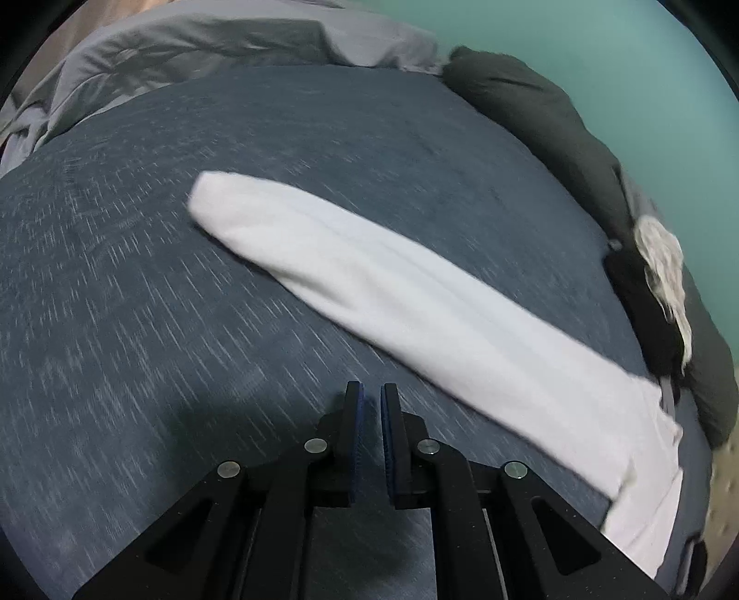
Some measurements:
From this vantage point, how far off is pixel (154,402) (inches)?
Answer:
I'd estimate 4.0in.
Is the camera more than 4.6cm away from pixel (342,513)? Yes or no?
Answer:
Yes.
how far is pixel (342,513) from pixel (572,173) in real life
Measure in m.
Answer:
It's about 0.735m.
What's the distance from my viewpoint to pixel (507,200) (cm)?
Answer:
It's 31.4cm away.
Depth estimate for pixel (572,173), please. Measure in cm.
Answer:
Maybe 47.4cm.
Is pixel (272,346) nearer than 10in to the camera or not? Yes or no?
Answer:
Yes.
